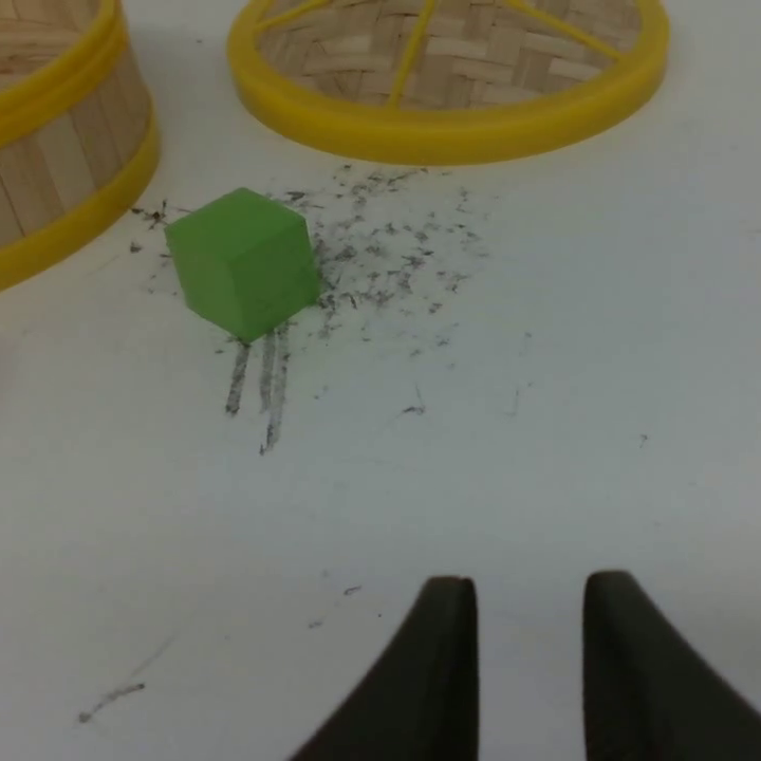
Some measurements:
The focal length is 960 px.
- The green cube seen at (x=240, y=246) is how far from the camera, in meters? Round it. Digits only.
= 0.32
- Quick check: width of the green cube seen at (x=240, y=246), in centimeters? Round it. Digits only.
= 5
